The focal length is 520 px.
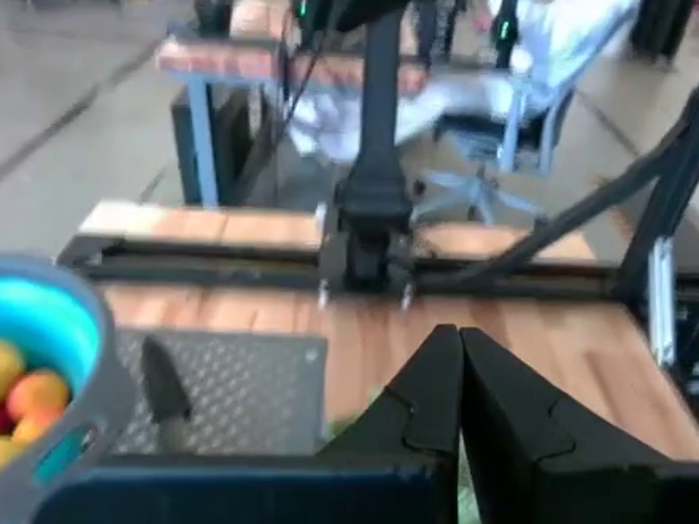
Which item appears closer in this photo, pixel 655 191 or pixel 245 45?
pixel 655 191

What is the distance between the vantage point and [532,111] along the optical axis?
1922 millimetres

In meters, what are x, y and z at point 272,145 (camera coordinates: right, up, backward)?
(-0.367, 0.571, -2.595)

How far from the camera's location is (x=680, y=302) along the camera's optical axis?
2.177 feet

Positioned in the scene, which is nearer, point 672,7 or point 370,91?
point 370,91

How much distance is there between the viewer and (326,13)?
0.856ft

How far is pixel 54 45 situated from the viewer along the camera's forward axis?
4.311 metres

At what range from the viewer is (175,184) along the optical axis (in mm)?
2628

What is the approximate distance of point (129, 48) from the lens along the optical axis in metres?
4.380

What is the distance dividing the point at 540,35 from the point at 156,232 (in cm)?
149.0

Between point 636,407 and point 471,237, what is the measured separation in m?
0.353

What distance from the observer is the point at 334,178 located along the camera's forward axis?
98.57 inches

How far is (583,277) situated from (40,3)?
6.042 m

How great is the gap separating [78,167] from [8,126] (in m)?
0.688

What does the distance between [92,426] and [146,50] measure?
4740 mm

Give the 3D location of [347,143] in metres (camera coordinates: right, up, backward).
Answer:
(-0.002, 0.512, -2.260)

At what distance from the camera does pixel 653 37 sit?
4303 millimetres

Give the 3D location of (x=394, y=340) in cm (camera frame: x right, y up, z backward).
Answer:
(5.5, -9.3, -60.6)

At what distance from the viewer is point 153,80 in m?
3.821

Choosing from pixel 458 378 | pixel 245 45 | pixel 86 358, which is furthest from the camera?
pixel 245 45

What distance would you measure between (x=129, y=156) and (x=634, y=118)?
11.734ft

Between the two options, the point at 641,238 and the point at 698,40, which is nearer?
the point at 641,238

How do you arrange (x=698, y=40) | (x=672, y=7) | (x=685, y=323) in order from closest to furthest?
(x=685, y=323)
(x=672, y=7)
(x=698, y=40)
